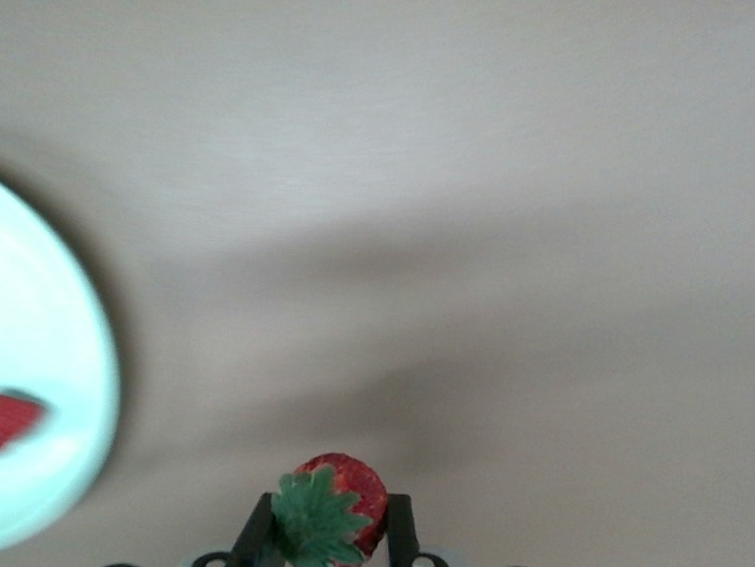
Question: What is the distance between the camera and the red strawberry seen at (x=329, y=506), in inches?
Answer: 5.4

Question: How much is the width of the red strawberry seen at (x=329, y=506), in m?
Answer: 0.032

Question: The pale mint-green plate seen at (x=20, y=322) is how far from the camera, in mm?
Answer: 247

